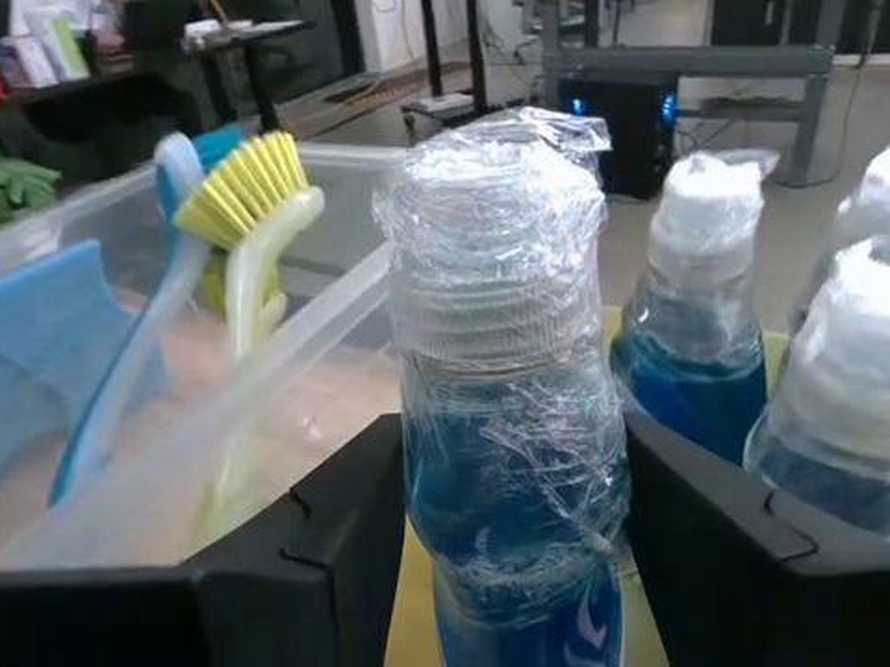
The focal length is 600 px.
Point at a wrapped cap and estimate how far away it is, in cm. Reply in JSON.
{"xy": [495, 251], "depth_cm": 8.0}
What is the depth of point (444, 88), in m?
3.880
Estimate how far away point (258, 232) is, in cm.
26.8
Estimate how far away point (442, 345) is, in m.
0.084
